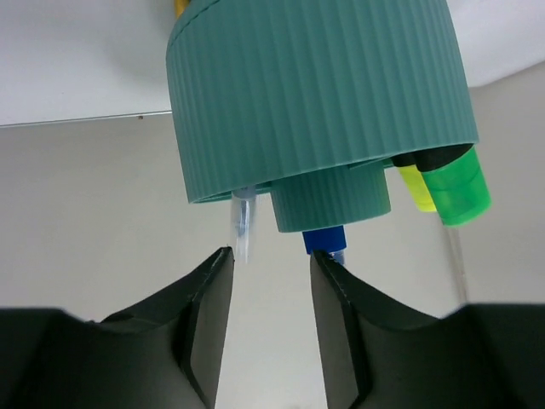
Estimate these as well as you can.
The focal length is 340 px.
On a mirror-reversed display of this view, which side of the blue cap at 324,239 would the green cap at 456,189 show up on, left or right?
left

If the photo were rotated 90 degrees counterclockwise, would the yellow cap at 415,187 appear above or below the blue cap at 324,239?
above

